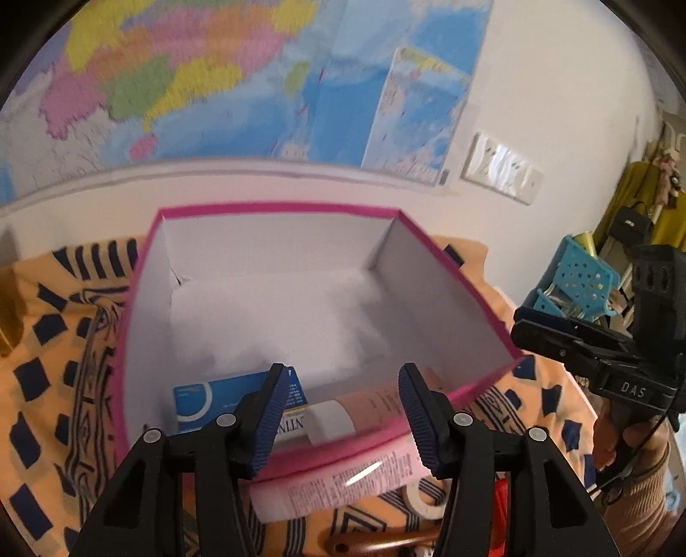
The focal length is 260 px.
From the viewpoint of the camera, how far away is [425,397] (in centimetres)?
8.9

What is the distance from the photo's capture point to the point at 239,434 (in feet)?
0.232

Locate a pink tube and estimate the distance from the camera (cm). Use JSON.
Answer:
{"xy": [338, 484], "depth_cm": 15.2}

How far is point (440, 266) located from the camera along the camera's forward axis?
278 mm

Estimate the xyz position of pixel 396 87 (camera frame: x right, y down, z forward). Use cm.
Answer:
(6.5, -26.7, 24.4)

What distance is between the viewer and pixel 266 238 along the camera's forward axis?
0.290 m

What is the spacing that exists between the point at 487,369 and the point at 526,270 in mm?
606

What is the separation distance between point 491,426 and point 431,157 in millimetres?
367

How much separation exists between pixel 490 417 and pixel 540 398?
0.121 m

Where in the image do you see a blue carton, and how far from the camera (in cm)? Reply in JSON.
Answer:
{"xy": [214, 396], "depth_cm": 18.0}

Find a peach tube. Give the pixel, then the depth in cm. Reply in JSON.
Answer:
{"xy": [364, 407], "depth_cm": 19.3}

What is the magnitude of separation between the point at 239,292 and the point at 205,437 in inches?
10.02

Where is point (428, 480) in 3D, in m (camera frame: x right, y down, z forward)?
(0.077, 0.164, 0.193)

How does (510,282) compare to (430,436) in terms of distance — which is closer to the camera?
(430,436)

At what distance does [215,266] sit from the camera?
28.7 centimetres

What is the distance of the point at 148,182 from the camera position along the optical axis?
0.225m

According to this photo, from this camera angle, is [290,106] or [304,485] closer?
[304,485]

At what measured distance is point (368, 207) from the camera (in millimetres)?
309

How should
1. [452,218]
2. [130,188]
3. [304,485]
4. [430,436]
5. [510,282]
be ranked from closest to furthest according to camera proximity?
[430,436] < [304,485] < [130,188] < [452,218] < [510,282]

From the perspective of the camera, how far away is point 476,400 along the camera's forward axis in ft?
0.883

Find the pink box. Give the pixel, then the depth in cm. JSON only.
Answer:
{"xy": [274, 209], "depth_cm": 26.7}
